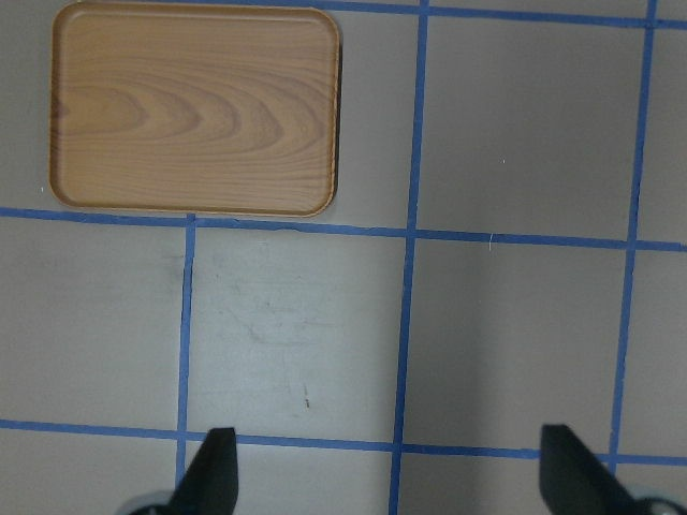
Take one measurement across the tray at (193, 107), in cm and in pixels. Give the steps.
Physical size: about 31.0 cm
Edge pixels: (50, 103), (337, 113)
Apparent size = sqrt((337 - 50)^2 + (113 - 103)^2) = 287 px
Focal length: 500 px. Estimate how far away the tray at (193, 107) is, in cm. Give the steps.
Distance from the camera = focal length * physical size / apparent size = 500 * 31.0 / 287 = 54.0 cm
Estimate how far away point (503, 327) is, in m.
0.545
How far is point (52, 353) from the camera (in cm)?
54.9
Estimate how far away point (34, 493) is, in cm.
55.6
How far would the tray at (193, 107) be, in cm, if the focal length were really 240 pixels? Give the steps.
Distance from the camera = focal length * physical size / apparent size = 240 * 31.0 / 287 = 25.9 cm
